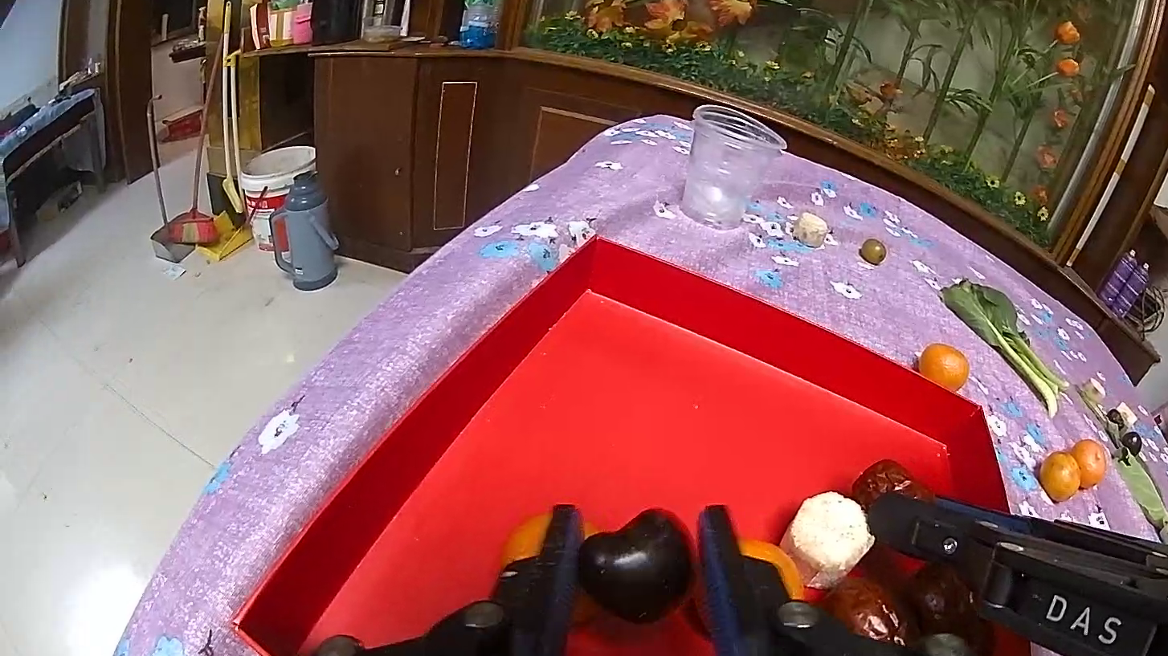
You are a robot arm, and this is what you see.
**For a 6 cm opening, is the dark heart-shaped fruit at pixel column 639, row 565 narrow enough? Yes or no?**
Yes

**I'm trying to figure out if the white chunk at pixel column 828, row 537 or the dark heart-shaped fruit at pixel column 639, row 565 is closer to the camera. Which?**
Of the white chunk at pixel column 828, row 537 and the dark heart-shaped fruit at pixel column 639, row 565, the one in front from the camera's view is the dark heart-shaped fruit.

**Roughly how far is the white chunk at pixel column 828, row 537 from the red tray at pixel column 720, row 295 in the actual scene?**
Straight-line distance, the white chunk at pixel column 828, row 537 to the red tray at pixel column 720, row 295: 13.3 cm.

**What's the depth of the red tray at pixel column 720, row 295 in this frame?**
The range from the camera to the red tray at pixel column 720, row 295 is 24.2 cm.

